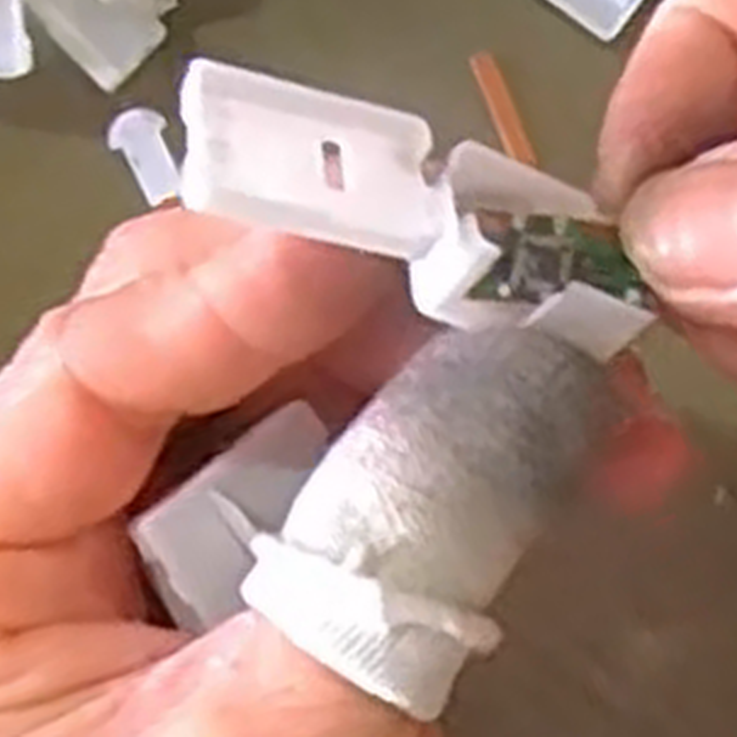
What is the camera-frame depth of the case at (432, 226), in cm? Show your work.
Opposite edges: (181, 101), (654, 319)
Real size across the view: about 5.6 cm
Apparent size = sqrt((654 - 181)^2 + (319 - 101)^2) = 521 px
Focal length: about 1720 px
Distance from the camera = focal length * real size / apparent size = 1720 * 5.6 / 521 = 18.5 cm
